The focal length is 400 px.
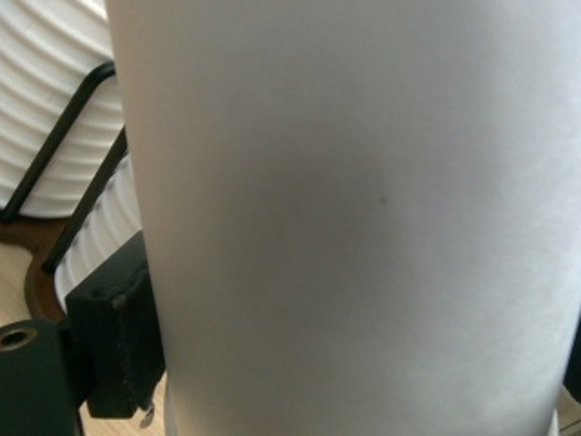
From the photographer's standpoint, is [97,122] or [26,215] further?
[26,215]

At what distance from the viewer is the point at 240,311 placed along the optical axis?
55 millimetres

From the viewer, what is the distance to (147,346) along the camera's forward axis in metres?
0.07

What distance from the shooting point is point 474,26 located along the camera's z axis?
38mm

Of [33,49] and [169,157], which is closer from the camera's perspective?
[169,157]

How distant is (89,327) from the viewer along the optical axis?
66 millimetres

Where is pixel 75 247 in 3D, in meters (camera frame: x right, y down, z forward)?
(-0.113, 0.016, 0.215)

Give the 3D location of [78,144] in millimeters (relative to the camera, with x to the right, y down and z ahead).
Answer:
(-112, -39, 215)

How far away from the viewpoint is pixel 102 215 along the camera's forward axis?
0.20 m

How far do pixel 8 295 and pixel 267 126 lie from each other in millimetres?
229

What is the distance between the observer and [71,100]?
19.4cm

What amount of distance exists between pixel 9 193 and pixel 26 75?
2.72 inches

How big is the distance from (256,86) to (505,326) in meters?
0.04

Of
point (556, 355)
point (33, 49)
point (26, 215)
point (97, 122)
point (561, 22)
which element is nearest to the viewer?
point (561, 22)

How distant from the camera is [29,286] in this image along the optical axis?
21.8 centimetres

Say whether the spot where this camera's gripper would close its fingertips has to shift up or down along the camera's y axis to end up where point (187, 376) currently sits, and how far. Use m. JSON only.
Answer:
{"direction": "down", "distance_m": 0.020}

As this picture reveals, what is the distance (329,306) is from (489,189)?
0.02 metres

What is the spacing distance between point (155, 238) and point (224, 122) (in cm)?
2.4

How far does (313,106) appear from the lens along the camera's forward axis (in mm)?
42

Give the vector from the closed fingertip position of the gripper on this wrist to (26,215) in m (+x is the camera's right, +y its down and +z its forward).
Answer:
(-0.168, -0.008, 0.125)

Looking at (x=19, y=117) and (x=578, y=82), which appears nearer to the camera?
(x=578, y=82)

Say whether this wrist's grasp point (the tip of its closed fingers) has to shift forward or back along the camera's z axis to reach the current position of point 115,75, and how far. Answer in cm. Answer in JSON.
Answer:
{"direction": "forward", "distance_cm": 8.3}

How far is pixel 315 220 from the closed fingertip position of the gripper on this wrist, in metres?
0.07

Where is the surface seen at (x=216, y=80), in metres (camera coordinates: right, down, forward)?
(-0.008, -0.015, 0.045)

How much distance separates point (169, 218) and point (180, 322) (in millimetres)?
18

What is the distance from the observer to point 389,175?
1.72 inches

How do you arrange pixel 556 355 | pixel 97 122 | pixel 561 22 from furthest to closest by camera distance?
pixel 97 122 → pixel 556 355 → pixel 561 22
